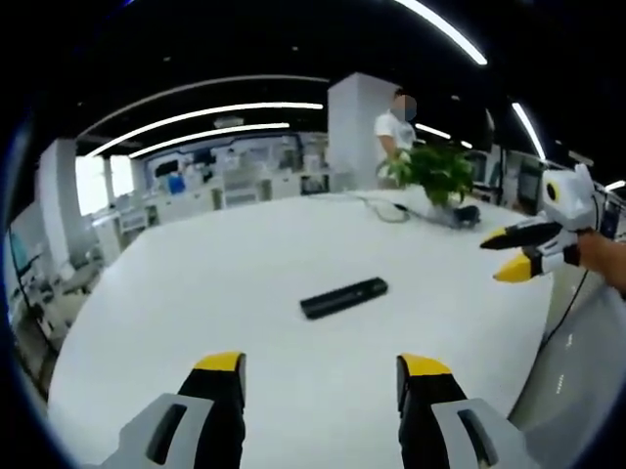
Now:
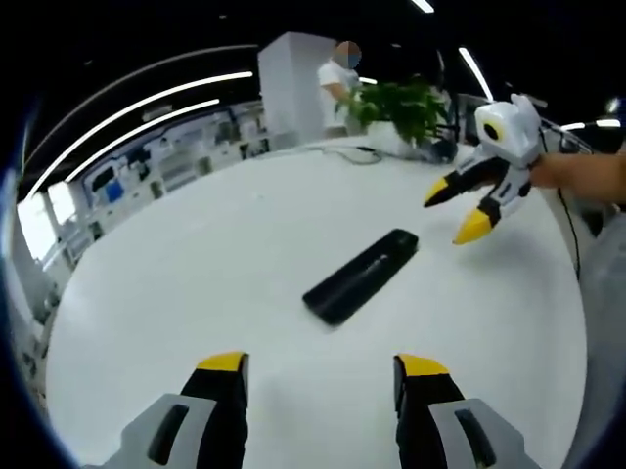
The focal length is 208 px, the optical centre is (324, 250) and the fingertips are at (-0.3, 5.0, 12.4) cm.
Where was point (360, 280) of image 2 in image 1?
[337, 303]
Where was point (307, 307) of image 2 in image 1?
[301, 310]
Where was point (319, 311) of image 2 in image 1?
[306, 311]
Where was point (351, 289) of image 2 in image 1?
[330, 307]
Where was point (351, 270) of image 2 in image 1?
[336, 294]
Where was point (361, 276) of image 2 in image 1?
[338, 299]
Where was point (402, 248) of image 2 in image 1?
[372, 292]
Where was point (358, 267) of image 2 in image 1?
[341, 293]
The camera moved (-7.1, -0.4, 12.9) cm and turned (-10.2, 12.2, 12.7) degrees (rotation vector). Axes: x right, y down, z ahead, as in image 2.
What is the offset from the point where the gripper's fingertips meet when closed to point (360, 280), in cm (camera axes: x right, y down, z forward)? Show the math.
In image 1: (337, 303)
Lens distortion: small
With the camera's turn undone = (337, 303) rotated by (10.2, -12.2, -12.7) degrees = (300, 266)
Disparity in x = 300 - 360 = -60 px
Pixels from centre = 300 - 324 = -24 px
Depth = (focal length × move right - pixels from centre × move ahead) / disparity = (208 × (-7.1) - (-24) × 12.9) / (-60) = (-1476.8 - (-309.6)) / (-60) = -1167.2 / (-60) = 19.5 cm
Right of the camera ≈ 3.5 cm
Down from the camera ≈ 2.9 cm
From the fingertips = (right, down, depth) - fingertips = (3.5, 2.9, 19.5) - (-0.3, 5.0, 12.4) = (3.8, -2.1, 7.1) cm
If I closed now, would that point be between the fingertips? no
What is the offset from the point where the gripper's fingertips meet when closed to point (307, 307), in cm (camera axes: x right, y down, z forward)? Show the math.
In image 1: (301, 310)
Lens distortion: small
With the camera's turn undone = (301, 310) rotated by (10.2, -12.2, -12.7) degrees = (266, 282)
Disparity in x = 266 - 307 = -41 px
Pixels from centre = 266 - 324 = -58 px
Depth = (focal length × move right - pixels from centre × move ahead) / disparity = (208 × (-7.1) - (-58) × 12.9) / (-41) = (-1476.8 - (-748.2)) / (-41) = -728.6 / (-41) = 17.8 cm
Right of the camera = (x - centre x) × depth / focal length = (307 - 324) × 17.8 / 208 = -1.5 cm
Down from the camera = (y - centre y) × depth / focal length = (307 - 250) × 17.8 / 208 = 4.9 cm
From the fingertips = (right, down, depth) - fingertips = (-1.5, 4.9, 17.8) - (-0.3, 5.0, 12.4) = (-1.2, -0.1, 5.4) cm
If I closed now, would that point be between the fingertips? no
